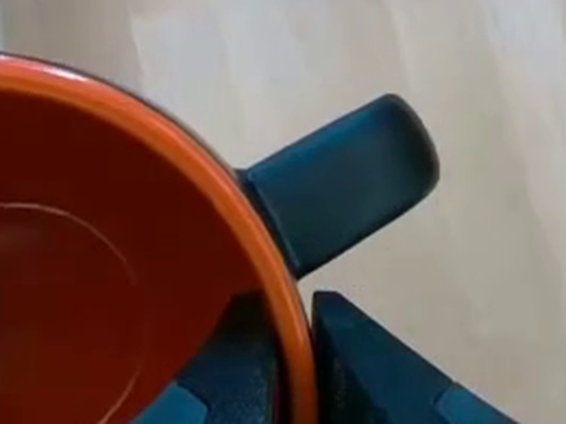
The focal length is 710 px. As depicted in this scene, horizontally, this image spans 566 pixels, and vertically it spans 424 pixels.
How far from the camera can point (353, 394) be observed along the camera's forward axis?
76 millimetres

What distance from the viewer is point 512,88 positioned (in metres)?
0.39

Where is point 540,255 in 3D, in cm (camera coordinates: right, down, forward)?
(13.2, 2.2, 37.7)

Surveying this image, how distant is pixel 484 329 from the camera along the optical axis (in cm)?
36.7

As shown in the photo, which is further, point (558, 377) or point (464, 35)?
point (464, 35)

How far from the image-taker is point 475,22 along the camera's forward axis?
39.6 cm

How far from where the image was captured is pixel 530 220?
14.93 inches

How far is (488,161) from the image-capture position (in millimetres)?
382

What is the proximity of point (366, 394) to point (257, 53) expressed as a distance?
12.72 inches

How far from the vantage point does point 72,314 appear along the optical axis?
0.14 metres

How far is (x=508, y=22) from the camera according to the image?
39.8cm

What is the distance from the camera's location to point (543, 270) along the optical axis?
0.38 meters

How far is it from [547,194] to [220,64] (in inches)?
7.30

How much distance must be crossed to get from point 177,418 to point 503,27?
14.80 inches

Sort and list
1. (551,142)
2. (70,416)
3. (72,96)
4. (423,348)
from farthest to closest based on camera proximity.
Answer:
1. (551,142)
2. (423,348)
3. (70,416)
4. (72,96)

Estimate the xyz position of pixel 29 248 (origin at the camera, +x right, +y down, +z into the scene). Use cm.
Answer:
(-5.0, 0.7, 13.4)

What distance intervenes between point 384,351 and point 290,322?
1.2cm

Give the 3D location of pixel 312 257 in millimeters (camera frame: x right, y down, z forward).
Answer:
(5, 7, 117)

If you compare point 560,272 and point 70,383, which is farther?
point 560,272

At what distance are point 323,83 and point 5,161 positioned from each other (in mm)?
277

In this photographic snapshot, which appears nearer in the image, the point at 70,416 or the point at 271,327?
the point at 271,327

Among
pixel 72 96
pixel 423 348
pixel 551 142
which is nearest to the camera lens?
pixel 72 96
